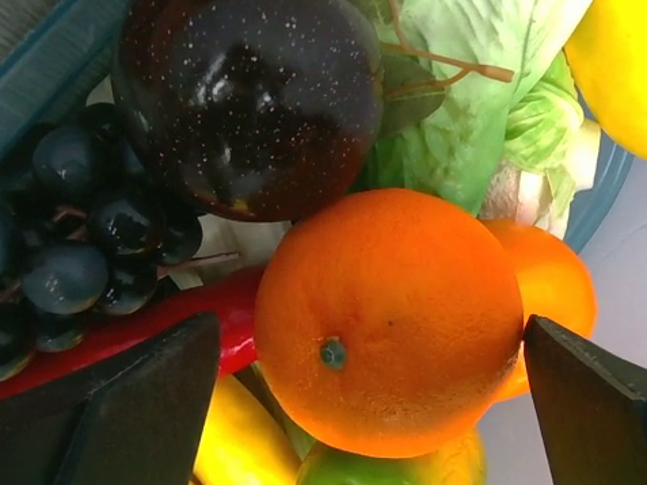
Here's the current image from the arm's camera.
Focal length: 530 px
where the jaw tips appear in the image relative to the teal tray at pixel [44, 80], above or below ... below
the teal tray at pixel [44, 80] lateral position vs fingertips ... left: 3.0in
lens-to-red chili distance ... 6.9in
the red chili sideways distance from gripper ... left: 1.8in
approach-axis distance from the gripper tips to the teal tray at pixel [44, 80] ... 1.1in
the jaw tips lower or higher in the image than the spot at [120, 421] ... higher
